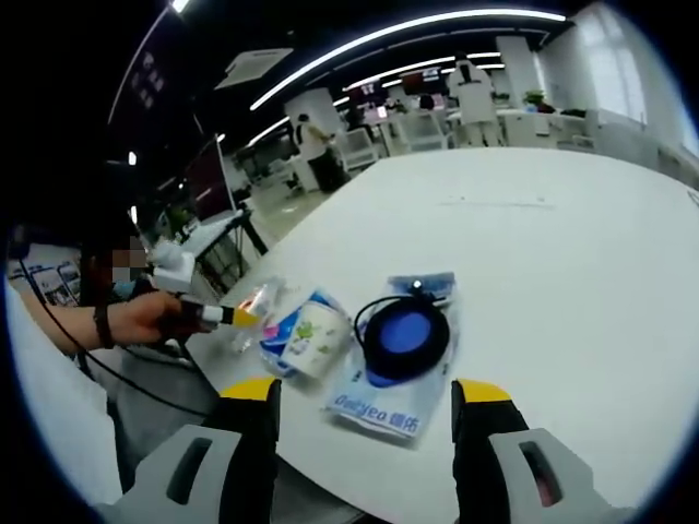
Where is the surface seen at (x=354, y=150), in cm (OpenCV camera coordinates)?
(-6.9, -163.1, 274.2)

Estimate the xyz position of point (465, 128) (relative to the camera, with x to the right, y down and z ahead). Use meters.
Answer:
(1.261, -1.736, 2.149)

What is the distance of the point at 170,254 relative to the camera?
0.249 m

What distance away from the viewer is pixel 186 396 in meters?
0.247

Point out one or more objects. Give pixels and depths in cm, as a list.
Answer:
- flat printed bag [395, 388]: 22.5 cm
- cup [315, 336]: 25.8 cm

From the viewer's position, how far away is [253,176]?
421.3 centimetres

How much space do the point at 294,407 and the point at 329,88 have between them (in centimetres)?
545.8

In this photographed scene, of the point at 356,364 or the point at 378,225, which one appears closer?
the point at 356,364

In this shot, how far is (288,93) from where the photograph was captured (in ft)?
11.808

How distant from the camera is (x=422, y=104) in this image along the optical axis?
215.4cm

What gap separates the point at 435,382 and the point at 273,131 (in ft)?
17.373

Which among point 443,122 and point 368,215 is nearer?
point 368,215

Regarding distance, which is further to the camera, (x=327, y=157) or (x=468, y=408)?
(x=327, y=157)

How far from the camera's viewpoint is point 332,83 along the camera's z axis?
367.1cm

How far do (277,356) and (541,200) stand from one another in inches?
23.80

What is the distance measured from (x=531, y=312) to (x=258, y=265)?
24.95 inches

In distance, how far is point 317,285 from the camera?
17.02 inches

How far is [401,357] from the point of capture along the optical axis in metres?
0.234
